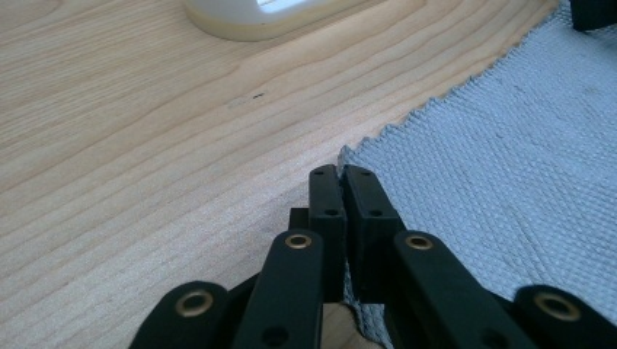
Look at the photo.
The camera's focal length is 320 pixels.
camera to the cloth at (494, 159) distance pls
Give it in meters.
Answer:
Approximately 0.131 m
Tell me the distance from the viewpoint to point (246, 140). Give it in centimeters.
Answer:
Approximately 12.5 cm
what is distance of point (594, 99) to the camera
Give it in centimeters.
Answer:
Approximately 15.7 cm
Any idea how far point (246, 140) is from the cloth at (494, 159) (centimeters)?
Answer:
Approximately 10.2 cm
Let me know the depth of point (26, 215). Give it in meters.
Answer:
Approximately 0.101 m
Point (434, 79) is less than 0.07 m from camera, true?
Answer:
Nope
